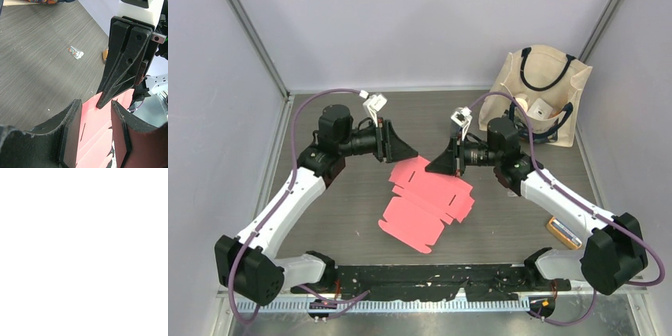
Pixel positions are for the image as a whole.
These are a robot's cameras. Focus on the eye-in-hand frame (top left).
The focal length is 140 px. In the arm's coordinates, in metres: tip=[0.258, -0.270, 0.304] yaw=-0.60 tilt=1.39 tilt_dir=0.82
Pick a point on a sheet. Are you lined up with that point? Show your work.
Sheet: pixel (95, 133)
Spot straight below the gripper: (26, 130)
Error right in the image ≈ 0.073 m
Error up in the image ≈ -0.019 m
Image right, in the arm's axes = (cos(yaw), sin(yaw)) = (cos(-0.60), sin(-0.60)) = (0.825, -0.565)
Image up, in the arm's axes = (-sin(yaw), cos(yaw)) = (0.565, 0.825)
Move = error right × image right + error up × image up = 0.073 × (0.825, -0.565) + (-0.019) × (0.565, 0.825) = (0.049, -0.057) m
Target = tip + move = (0.258, -0.270) + (0.049, -0.057) = (0.307, -0.327) m
Distance to move = √(0.049² + (-0.057)²) = 0.075 m
Lined up (within 0.02 m)? 0.075 ≥ 0.02, so no
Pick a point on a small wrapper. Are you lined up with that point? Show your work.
Small wrapper: pixel (76, 52)
Spot straight below the gripper: (26, 130)
Error right in the image ≈ 0.118 m
Error up in the image ≈ 0.306 m
Image right, in the arm's axes = (cos(yaw), sin(yaw)) = (cos(-0.60), sin(-0.60)) = (0.825, -0.565)
Image up, in the arm's axes = (-sin(yaw), cos(yaw)) = (0.565, 0.825)
Move = error right × image right + error up × image up = 0.118 × (0.825, -0.565) + 0.306 × (0.565, 0.825) = (0.270, 0.186) m
Target = tip + move = (0.258, -0.270) + (0.270, 0.186) = (0.528, -0.084) m
Distance to move = √(0.270² + 0.186²) = 0.328 m
Lined up (within 0.02 m)? 0.328 ≥ 0.02, so no
